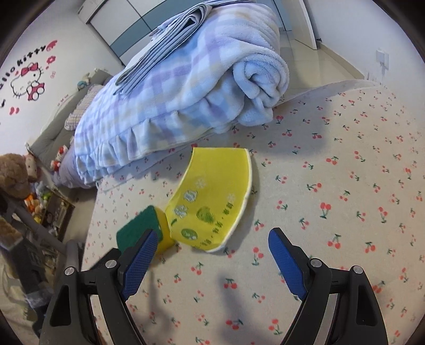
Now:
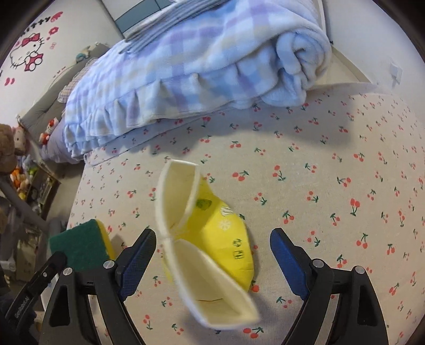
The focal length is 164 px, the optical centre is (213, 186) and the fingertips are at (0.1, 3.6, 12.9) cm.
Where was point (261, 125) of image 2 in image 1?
[238, 146]
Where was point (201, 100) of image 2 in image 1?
[184, 132]
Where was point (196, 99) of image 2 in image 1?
[180, 132]
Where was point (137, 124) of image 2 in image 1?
[136, 156]
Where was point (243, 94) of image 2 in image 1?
[217, 121]
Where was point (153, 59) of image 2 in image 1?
[140, 101]
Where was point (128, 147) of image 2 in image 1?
[133, 175]
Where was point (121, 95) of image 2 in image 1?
[120, 131]
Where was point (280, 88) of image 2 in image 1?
[249, 109]
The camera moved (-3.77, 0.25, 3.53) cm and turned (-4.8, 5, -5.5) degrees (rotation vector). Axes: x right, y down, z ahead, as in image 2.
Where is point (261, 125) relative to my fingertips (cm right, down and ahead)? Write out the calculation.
Same point in image 1: (238, 146)
Lens distortion: too large to triangulate
Estimated depth ≈ 19.5 cm
Right of the camera ≈ 6.1 cm
Down from the camera ≈ -7.9 cm
Offset = (right, down, depth) - fingertips = (6.1, -7.9, 19.5) - (0.1, 3.6, 12.9) = (6.0, -11.5, 6.6) cm
Is that point where the fingertips would close? no
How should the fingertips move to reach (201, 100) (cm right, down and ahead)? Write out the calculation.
Same point in image 1: (184, 132)
Lens distortion: large, but it mostly cancels out here
Without the rotation = (184, 132) rotated by (4.8, -5, 5.5) degrees = (174, 112)
Disparity in x = 174 - 201 = -27 px
Pixels from centre = 174 - 213 = -39 px
Depth = (focal length * move right - pixels from centre * move ahead) / disparity = (164 * (-3.77) - (-39) * 3.53) / (-27) = (-618.28 - (-137.67)) / (-27) = -480.61 / (-27) = 17.8 cm
Right of the camera ≈ -1.5 cm
Down from the camera ≈ -10.4 cm
Offset = (right, down, depth) - fingertips = (-1.5, -10.4, 17.8) - (0.1, 3.6, 12.9) = (-1.6, -14.0, 4.9) cm
Is that point where the fingertips would close? no
